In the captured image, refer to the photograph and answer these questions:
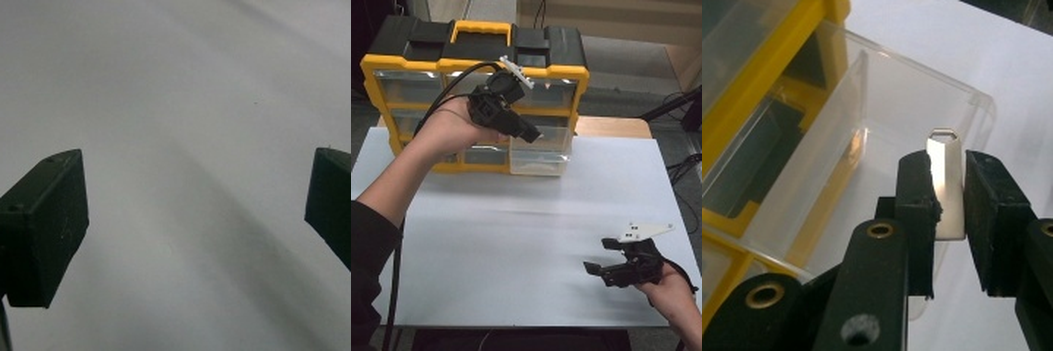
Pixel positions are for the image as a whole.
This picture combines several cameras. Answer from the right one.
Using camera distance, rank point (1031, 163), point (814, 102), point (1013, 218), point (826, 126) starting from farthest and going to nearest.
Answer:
point (1031, 163) → point (814, 102) → point (826, 126) → point (1013, 218)

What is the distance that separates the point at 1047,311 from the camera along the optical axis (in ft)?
0.22

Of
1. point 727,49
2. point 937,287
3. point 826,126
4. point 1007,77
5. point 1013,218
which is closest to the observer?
point 1013,218

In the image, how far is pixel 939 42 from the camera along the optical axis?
435 mm

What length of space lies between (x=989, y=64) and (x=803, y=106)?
0.28 meters

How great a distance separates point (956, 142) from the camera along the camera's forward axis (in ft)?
0.32

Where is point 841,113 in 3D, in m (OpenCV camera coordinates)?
(-0.021, -0.037, 0.203)

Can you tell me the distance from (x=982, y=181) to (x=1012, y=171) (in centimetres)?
30.8

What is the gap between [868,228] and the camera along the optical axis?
0.07m

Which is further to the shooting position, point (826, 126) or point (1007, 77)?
point (1007, 77)

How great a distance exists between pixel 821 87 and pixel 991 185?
19.1cm

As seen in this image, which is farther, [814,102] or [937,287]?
[937,287]

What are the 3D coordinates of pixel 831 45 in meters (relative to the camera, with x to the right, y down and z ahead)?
(-0.026, -0.074, 0.193)

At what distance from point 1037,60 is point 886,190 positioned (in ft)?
0.90

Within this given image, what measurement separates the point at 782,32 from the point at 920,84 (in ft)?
0.24

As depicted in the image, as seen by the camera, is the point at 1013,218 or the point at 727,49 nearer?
the point at 1013,218

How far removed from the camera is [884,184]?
0.36 metres

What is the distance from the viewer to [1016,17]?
131.1 centimetres

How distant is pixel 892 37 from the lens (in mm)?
437

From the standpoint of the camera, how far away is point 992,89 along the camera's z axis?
16.01 inches

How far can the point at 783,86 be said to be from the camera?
254mm

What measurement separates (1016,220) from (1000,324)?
28.0 cm

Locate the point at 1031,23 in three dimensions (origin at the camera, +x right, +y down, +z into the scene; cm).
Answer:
(63.1, -62.7, 129.9)
